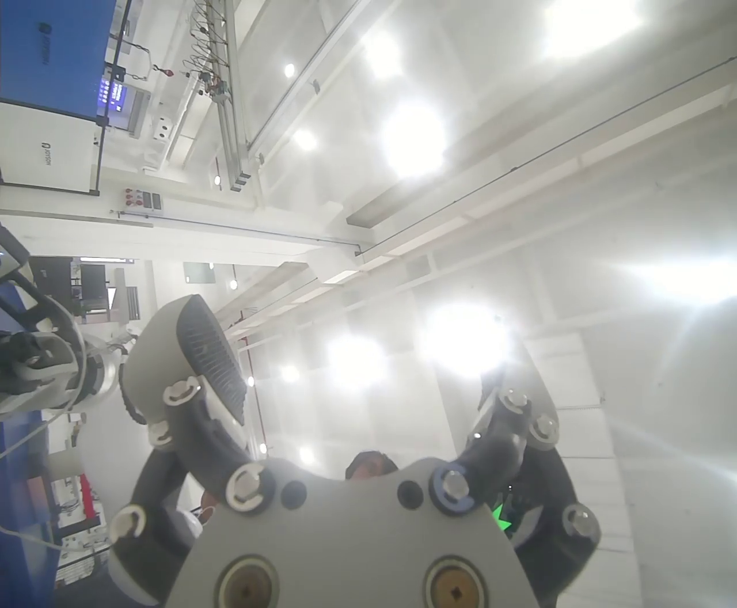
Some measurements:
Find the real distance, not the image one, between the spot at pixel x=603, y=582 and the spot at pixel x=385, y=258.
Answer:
6.66 m
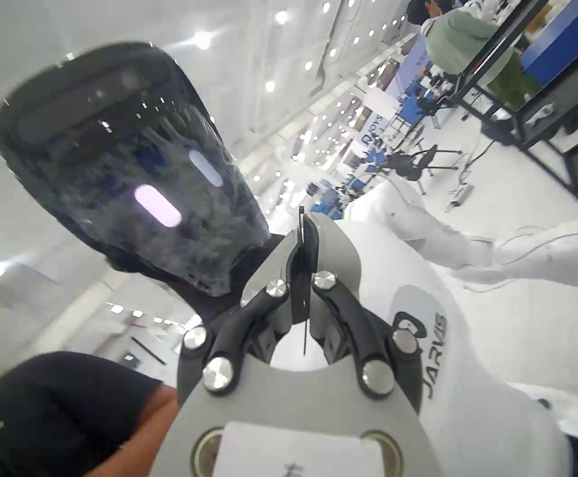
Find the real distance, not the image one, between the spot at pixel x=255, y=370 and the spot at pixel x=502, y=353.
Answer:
1.59 m
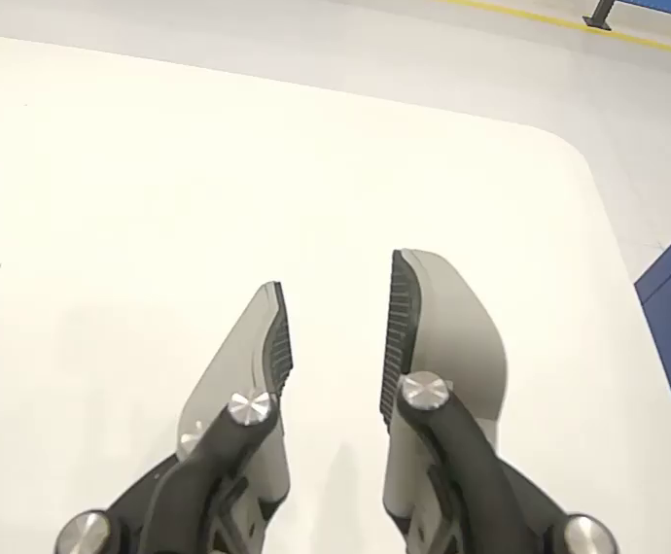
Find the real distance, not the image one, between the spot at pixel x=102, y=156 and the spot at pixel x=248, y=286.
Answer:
0.16 m
